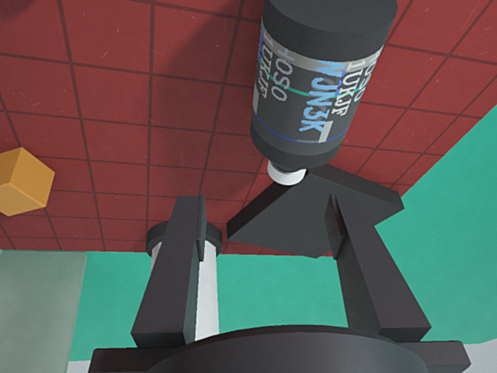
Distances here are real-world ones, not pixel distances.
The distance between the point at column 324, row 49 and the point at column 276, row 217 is 0.232 meters.
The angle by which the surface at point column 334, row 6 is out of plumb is 0 deg.
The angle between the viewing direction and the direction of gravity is 56 deg.
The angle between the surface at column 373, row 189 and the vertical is 0 deg.
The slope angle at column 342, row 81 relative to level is 11 deg.
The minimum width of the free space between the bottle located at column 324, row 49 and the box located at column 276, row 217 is 0.024 meters.
